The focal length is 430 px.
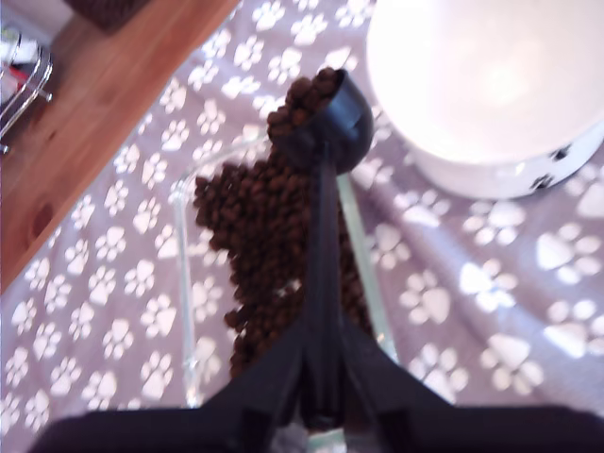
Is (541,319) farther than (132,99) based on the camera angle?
No

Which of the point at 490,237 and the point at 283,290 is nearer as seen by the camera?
the point at 490,237

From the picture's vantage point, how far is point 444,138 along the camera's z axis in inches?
8.74

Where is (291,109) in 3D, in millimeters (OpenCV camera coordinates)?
(-8, -59, 204)

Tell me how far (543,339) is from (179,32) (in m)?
0.433

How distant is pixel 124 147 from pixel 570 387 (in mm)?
413

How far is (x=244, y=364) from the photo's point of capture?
26.1cm

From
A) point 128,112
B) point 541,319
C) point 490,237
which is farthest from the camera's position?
point 128,112

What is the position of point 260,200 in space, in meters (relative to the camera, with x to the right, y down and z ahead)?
(-0.031, -0.020, 0.277)

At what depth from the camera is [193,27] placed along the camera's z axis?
0.442 m

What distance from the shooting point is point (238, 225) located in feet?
0.939

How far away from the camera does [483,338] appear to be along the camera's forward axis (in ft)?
0.779

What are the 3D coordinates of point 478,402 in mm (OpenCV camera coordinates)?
(92, 93, 233)

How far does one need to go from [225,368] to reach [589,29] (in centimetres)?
29.3

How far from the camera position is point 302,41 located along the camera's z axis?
1.204ft

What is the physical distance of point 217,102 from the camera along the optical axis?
14.98 inches

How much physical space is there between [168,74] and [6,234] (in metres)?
0.255

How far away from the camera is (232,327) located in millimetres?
281

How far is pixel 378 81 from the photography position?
23.2cm

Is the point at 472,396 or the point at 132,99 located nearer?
the point at 472,396

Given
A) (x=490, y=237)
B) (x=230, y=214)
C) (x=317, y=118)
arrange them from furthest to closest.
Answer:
(x=230, y=214), (x=490, y=237), (x=317, y=118)

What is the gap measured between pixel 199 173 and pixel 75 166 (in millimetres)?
176

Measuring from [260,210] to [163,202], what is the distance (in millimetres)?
141
